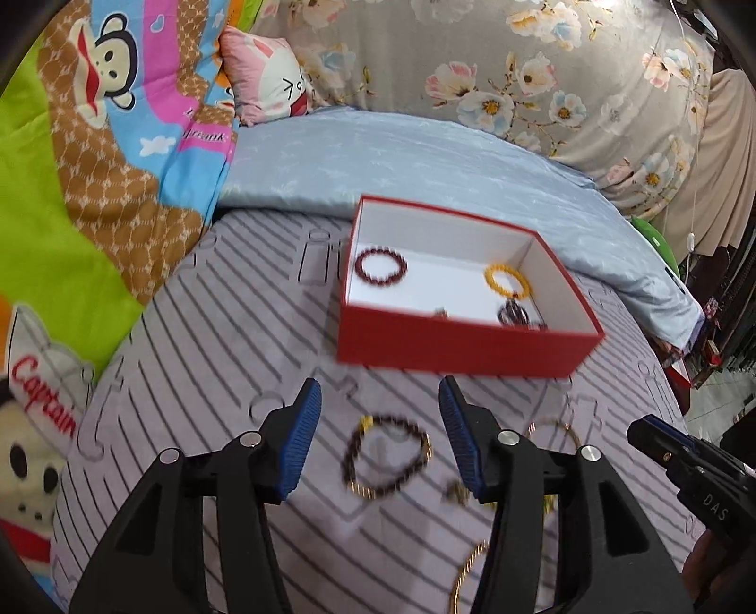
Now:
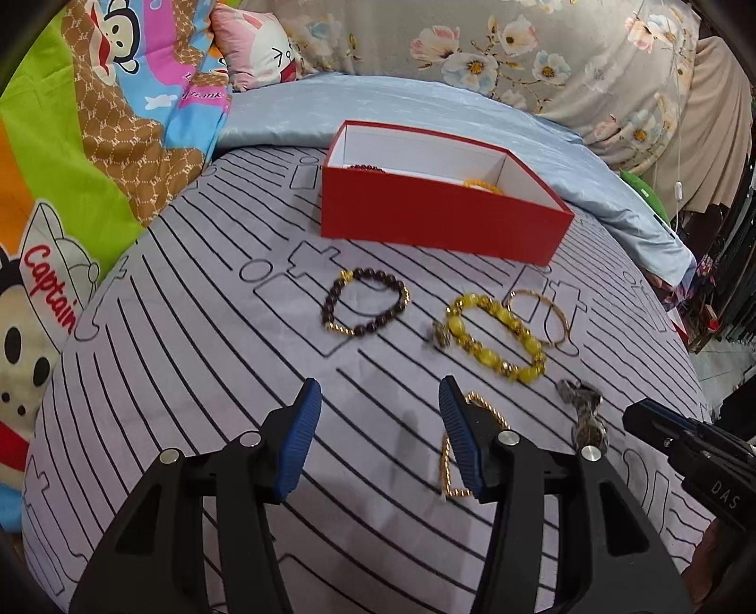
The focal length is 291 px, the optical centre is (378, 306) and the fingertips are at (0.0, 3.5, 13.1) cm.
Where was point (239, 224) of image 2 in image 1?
[242, 334]
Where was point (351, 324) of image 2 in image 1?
[373, 482]
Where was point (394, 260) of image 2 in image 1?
[415, 395]
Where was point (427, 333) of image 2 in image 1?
[447, 486]
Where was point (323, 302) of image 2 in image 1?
[343, 457]
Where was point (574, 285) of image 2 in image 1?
[592, 397]
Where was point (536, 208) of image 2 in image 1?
[567, 336]
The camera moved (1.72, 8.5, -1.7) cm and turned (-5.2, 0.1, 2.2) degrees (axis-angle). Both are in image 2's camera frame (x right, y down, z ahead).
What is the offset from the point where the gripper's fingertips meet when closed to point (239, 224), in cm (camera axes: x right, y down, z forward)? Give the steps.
Same point in image 1: (242, 334)
Lens distortion: too large to triangulate
Depth ~ 24.2 cm
Right of the camera ~ -13.0 cm
Down from the camera ~ -7.7 cm
From the fingertips = (right, down, depth) - fingertips = (-13.0, -7.7, 24.2) - (0.0, 3.5, 13.1) = (-13.0, -11.2, 11.1) cm
Between the fingers? no
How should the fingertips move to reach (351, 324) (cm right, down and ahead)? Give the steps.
Same point in image 1: (373, 482)
Lens distortion: too large to triangulate
Depth ~ 18.7 cm
Right of the camera = (x - centre x) * depth / focal length = (351 - 378) * 18.7 / 291 = -1.7 cm
Down from the camera = (y - centre y) * depth / focal length = (324 - 306) * 18.7 / 291 = 1.2 cm
From the fingertips = (right, down, depth) - fingertips = (-1.7, 1.2, 18.7) - (0.0, 3.5, 13.1) = (-1.7, -2.3, 5.6) cm
Between the fingers? no
